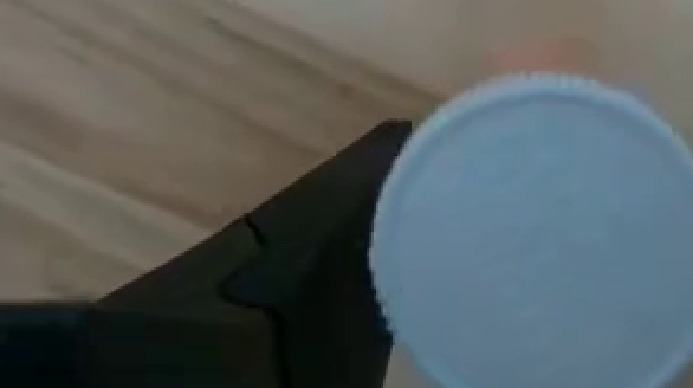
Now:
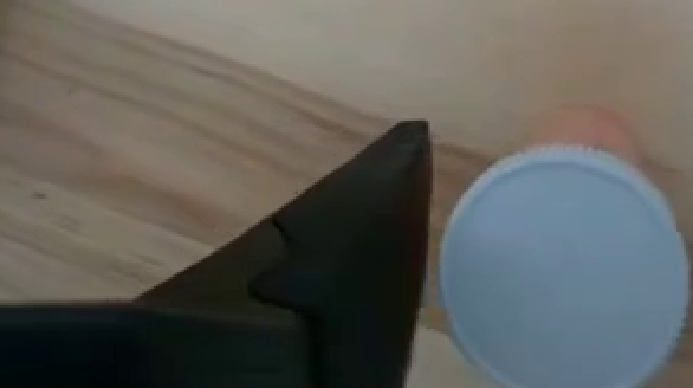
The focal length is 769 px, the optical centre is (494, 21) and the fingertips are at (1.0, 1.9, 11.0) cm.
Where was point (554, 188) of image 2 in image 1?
[543, 129]
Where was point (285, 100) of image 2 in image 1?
out of view
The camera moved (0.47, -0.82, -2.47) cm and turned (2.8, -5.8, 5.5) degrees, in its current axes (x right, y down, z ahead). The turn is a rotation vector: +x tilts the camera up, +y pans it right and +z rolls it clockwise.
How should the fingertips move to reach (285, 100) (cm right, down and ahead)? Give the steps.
Same point in image 1: out of view, so can't triangulate
Estimated depth ≈ 15.1 cm
Right of the camera = (x - centre x) * depth / focal length = (285 - 494) * 15.1 / 769 = -4.1 cm
Down from the camera = (y - centre y) * depth / focal length = (100 - 21) * 15.1 / 769 = 1.6 cm
Offset = (right, down, depth) - fingertips = (-4.1, 1.6, 15.1) - (1.0, 1.9, 11.0) = (-5.1, -0.3, 4.1) cm
Is that point where the fingertips would close? no
